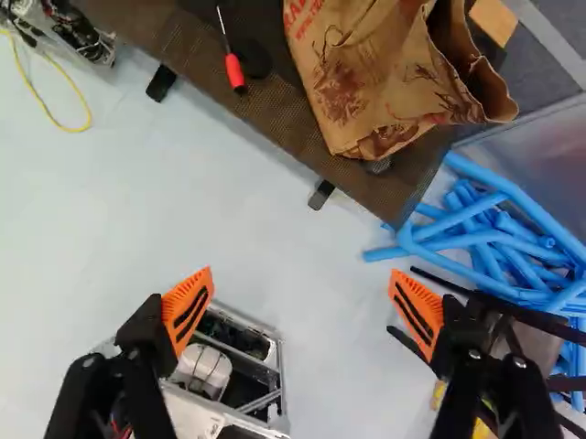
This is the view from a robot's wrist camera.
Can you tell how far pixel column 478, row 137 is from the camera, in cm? Roughly 90.7 cm from the viewpoint.
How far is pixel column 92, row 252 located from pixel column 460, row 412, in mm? About 1385 mm apart.
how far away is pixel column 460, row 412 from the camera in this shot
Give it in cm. That's 8.2 cm.
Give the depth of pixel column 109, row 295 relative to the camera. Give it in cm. About 101.9 cm.
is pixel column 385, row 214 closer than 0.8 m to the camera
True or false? True
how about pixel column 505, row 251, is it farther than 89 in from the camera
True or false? False
